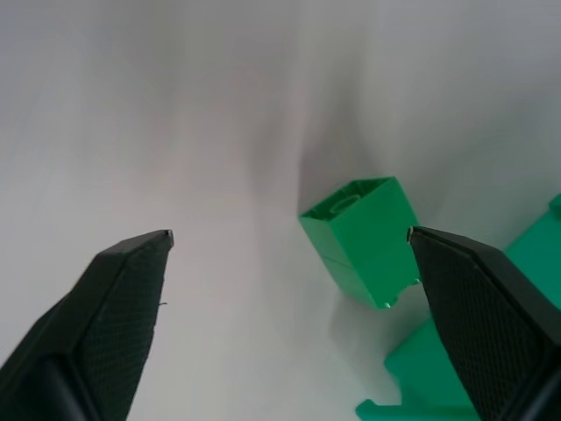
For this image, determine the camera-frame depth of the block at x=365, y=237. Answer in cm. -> 12.7 cm.
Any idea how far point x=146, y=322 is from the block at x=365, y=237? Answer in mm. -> 80 mm.
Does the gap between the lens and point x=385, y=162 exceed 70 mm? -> Yes.
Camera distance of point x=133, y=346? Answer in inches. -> 2.9 in.
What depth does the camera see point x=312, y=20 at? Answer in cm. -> 15.4 cm.
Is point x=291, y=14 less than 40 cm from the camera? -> Yes.
